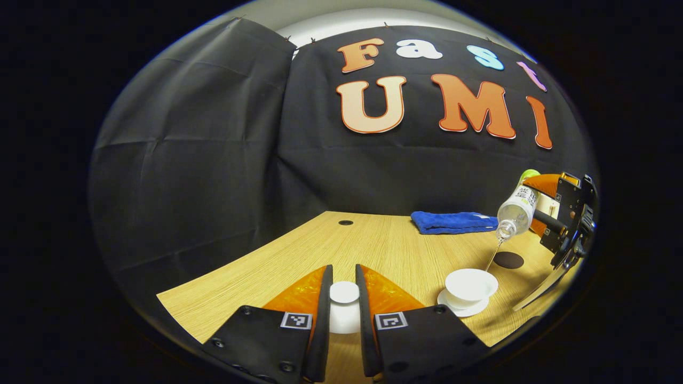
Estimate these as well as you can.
Is it the pale wood-grain table located at (384, 246) or the surface at (222, 300) that's farther from the camera?
=> The pale wood-grain table located at (384, 246).
The blue towel located at (453, 221) is how far from the camera? I need it in metres.
=> 0.49 meters.
Looking at this photo, what's the depth of the white lid located at (344, 292)? I need it in metres.
=> 0.10 meters.
whats closer to the camera the surface at (438, 306) or the surface at (465, 217)
=> The surface at (438, 306).
